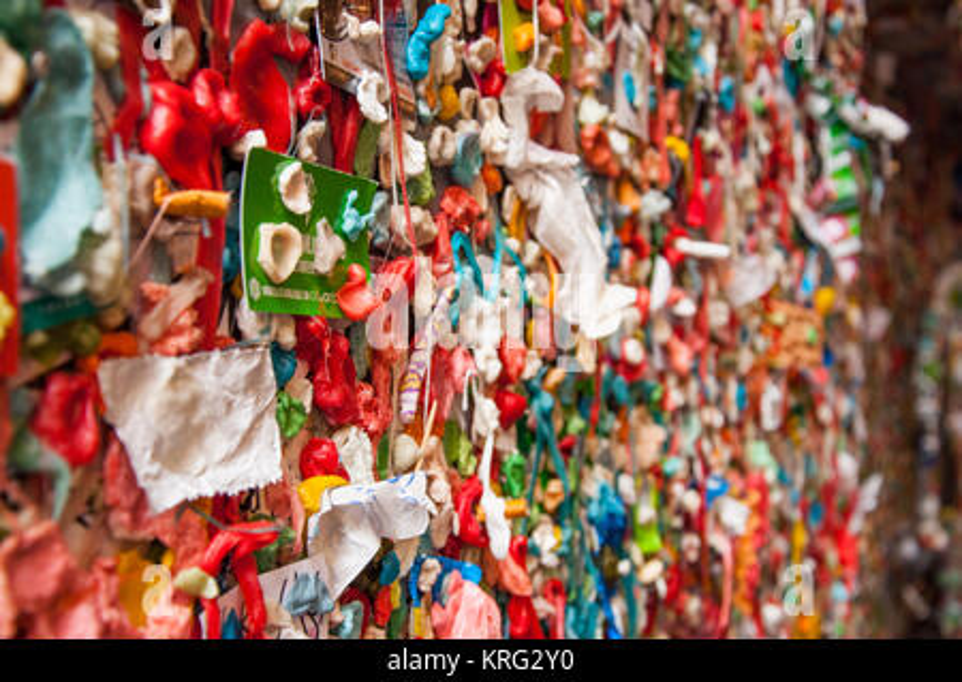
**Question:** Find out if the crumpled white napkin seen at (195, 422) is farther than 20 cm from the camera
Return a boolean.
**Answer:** True

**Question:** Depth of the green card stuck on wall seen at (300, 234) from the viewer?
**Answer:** 48.4 cm.

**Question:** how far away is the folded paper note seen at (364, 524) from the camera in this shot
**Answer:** 52.1 cm.

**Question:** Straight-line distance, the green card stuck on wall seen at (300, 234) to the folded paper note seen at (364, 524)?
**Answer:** 11.4 cm.

